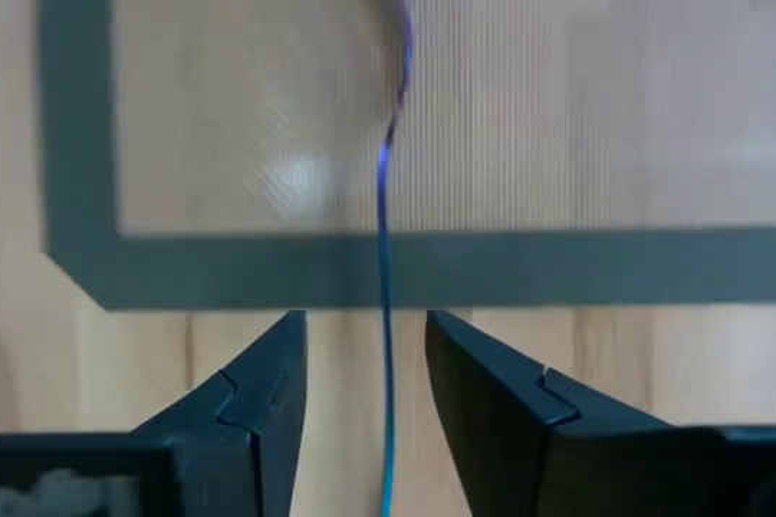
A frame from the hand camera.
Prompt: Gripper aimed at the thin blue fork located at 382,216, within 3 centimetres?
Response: yep

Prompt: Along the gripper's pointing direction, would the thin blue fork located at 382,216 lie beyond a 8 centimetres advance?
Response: nope

